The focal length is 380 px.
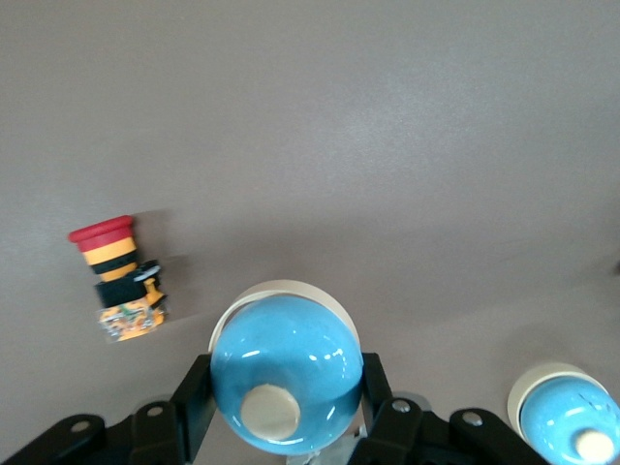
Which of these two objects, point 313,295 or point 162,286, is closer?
point 313,295

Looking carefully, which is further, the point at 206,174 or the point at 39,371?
the point at 39,371

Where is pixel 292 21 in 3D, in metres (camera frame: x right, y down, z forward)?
(-0.013, -0.136, 0.238)

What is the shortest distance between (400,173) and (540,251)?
108 millimetres

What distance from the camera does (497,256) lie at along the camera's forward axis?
252mm

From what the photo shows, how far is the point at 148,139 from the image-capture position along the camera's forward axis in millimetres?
251

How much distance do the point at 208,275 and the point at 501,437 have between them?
20.6 cm

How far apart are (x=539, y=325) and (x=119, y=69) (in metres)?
0.333

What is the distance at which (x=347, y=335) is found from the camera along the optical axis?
13.6 centimetres

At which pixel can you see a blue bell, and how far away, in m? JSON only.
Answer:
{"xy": [281, 368], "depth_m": 0.122}

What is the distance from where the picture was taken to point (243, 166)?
25.1 centimetres

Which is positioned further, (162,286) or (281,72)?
(162,286)

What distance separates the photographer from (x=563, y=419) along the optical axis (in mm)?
230

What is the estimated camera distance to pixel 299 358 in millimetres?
123

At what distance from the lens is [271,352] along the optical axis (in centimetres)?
12.3

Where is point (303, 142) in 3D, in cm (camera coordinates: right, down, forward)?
(-0.5, -6.0, 24.7)

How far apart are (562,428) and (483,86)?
0.219m

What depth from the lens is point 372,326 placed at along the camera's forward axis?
261mm
